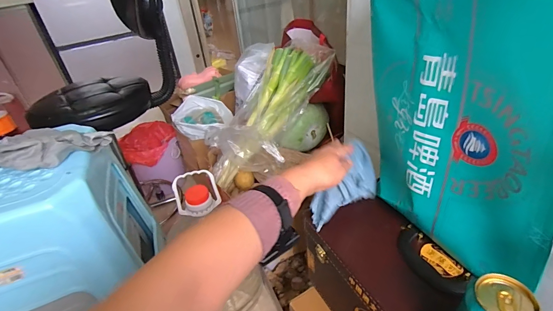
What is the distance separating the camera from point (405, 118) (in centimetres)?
44.2

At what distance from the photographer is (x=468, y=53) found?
1.112 ft

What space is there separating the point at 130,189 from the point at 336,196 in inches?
19.00

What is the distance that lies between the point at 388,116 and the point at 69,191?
19.40 inches

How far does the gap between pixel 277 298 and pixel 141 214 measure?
463 mm

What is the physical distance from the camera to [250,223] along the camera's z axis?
0.351m

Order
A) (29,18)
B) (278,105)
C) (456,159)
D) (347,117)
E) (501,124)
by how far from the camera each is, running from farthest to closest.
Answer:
1. (29,18)
2. (278,105)
3. (347,117)
4. (456,159)
5. (501,124)

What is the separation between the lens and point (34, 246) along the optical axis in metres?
0.458

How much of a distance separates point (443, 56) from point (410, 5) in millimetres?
73

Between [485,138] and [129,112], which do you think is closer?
[485,138]

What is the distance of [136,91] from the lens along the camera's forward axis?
2.984 ft

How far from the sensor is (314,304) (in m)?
0.626

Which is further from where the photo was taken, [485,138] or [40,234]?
[40,234]

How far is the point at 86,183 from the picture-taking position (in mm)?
480

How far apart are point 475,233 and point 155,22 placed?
0.905 m

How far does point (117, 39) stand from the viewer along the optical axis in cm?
219.4

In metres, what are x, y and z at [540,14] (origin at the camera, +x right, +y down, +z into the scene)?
(0.212, -0.113, 0.251)

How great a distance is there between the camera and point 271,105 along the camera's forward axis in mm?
920

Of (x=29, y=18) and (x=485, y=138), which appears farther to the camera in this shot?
(x=29, y=18)

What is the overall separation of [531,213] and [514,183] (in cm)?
3.4

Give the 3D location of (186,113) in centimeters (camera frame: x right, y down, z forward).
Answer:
(-37.7, -17.8, 131.7)

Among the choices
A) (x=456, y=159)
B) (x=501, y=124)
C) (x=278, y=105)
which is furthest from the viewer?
(x=278, y=105)

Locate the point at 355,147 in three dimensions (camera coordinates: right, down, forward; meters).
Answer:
(0.147, -0.015, 0.585)
